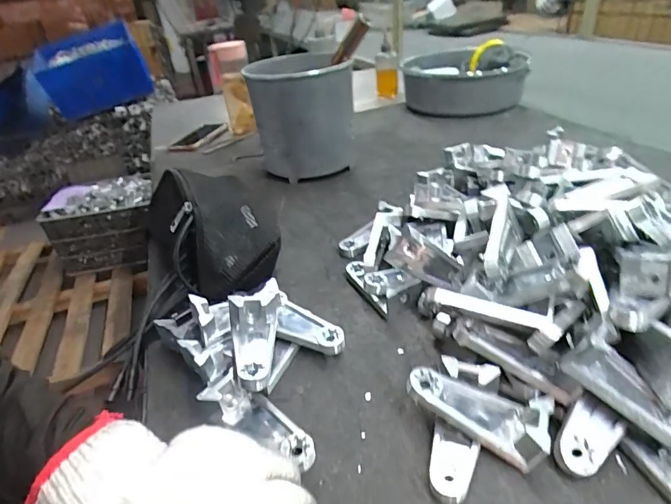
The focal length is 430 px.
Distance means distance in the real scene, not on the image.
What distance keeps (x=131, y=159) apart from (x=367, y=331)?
94.04 inches

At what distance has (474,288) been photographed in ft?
1.210

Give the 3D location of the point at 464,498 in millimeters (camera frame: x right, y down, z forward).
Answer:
(84, 160, 278)

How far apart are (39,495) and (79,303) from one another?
1.641 metres

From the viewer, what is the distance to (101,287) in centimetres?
169.3

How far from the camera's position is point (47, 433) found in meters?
0.240

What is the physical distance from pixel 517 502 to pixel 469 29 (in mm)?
2514

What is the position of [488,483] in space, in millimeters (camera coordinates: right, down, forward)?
(102, 154, 285)

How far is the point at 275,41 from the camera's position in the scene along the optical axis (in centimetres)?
241.7

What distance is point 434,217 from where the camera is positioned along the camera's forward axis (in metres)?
0.511

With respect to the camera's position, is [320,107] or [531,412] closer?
[531,412]

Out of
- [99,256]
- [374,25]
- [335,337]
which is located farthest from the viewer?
[374,25]

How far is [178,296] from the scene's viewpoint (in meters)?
0.457

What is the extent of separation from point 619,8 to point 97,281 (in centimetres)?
254.4

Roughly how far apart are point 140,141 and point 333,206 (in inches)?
81.72

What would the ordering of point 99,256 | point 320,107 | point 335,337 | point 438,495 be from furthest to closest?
point 99,256, point 320,107, point 335,337, point 438,495

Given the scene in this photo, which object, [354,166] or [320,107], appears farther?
[354,166]

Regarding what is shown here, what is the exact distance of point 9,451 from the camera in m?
0.232

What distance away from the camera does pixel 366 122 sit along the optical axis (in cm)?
98.8

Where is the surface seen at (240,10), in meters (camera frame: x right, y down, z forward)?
(-0.408, -1.031, 1.840)

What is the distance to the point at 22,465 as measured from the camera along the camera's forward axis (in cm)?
23.0

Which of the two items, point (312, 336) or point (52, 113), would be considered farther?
point (52, 113)

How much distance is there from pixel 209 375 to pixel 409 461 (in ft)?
0.597
